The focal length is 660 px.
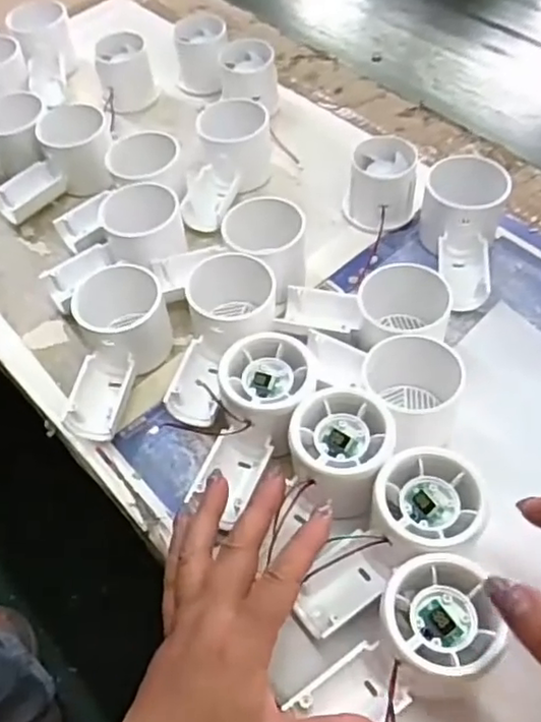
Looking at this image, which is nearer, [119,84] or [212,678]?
[212,678]

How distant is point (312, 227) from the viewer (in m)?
0.545

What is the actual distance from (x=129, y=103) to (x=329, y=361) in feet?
1.228

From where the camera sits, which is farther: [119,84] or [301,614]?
[119,84]

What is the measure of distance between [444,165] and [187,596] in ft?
1.166

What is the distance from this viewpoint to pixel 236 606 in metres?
0.313

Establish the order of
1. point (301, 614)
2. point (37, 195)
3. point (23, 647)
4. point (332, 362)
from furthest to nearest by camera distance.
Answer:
point (23, 647) → point (37, 195) → point (332, 362) → point (301, 614)

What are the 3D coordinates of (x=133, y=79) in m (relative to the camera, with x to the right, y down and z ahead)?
(-0.131, -0.269, 0.650)

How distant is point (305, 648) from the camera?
345 millimetres

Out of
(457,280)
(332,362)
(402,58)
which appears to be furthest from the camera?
(402,58)

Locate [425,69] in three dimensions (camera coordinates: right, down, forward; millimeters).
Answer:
(156, -292, 686)

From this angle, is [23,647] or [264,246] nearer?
[264,246]

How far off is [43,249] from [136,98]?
203mm

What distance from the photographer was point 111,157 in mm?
537

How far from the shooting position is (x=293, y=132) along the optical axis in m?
0.611

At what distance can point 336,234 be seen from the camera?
1.765 ft

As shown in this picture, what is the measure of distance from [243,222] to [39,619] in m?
0.942

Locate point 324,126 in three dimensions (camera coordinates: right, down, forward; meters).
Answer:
(0.049, -0.210, 0.610)

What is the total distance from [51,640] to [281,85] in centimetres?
96.8

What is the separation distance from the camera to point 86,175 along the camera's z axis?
57.6 centimetres

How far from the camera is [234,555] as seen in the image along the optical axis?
12.90 inches

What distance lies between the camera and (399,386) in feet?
1.425
